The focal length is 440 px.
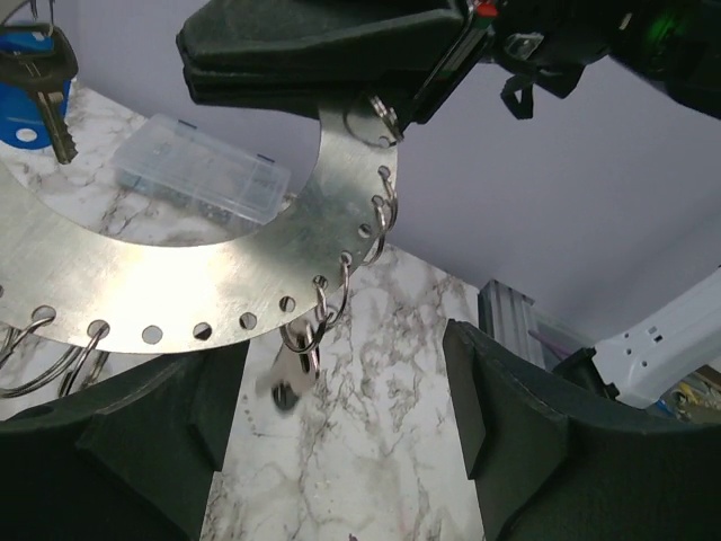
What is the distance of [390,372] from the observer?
0.527 m

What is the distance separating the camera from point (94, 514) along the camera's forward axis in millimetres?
69

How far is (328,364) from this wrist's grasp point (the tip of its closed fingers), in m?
0.355

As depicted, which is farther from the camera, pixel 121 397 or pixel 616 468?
pixel 121 397

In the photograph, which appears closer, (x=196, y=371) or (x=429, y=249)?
(x=196, y=371)

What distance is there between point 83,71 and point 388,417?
0.683m

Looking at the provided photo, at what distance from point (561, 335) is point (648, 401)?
13.32 inches

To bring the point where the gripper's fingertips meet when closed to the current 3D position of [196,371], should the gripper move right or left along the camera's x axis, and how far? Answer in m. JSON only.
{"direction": "left", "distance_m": 0.034}

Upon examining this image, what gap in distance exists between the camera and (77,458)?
63 mm

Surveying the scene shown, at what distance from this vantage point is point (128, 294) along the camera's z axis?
0.336ft

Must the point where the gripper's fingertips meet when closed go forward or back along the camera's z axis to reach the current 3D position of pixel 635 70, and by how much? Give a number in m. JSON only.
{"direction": "forward", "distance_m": 0.059}

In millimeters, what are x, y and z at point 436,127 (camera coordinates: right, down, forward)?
(105, -214, 638)

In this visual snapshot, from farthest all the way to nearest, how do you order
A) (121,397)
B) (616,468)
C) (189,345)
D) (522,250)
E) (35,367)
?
(522,250) → (35,367) → (189,345) → (121,397) → (616,468)

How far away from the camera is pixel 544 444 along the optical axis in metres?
0.070

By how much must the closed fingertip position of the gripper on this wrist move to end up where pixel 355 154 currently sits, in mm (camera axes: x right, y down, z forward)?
(4, -57, -9)

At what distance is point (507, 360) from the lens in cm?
10.4

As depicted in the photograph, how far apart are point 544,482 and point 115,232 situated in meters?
0.527

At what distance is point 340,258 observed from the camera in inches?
4.97

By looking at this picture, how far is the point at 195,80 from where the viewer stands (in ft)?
0.402

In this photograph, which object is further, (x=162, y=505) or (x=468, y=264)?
(x=468, y=264)

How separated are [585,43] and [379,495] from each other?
1.272 feet

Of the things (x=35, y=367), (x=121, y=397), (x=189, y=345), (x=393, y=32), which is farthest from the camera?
(x=35, y=367)

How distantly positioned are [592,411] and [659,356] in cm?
41.2

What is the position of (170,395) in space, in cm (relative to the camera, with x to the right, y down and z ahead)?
(-4.0, 2.5, 9.2)

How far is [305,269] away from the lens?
0.121m

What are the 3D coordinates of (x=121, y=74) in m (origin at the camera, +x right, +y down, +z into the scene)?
(-0.371, -0.306, 0.665)

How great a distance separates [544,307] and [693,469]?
80.6 cm
